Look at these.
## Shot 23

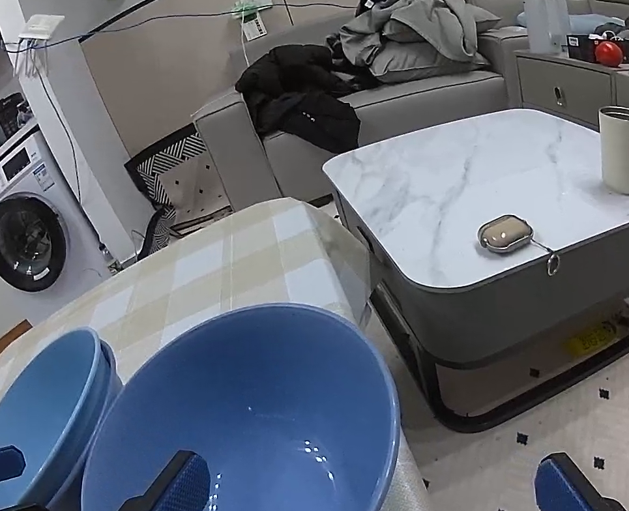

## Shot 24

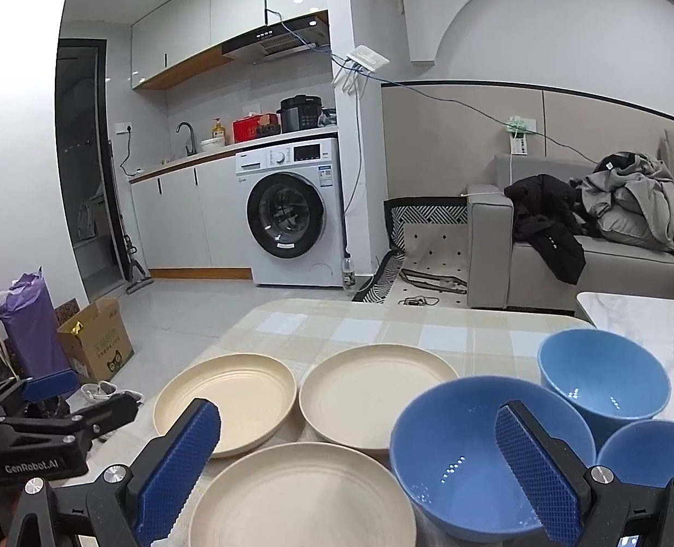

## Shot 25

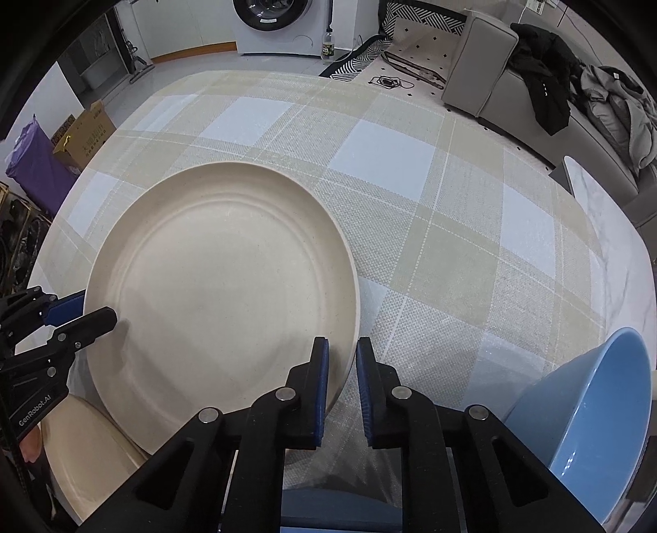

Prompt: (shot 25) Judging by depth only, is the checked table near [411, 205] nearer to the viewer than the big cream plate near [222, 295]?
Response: no

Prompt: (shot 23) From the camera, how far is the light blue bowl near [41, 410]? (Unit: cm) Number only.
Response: 29.5

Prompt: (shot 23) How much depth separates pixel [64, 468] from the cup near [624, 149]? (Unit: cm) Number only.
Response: 30.2

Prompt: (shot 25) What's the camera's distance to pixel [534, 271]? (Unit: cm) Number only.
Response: 17.6

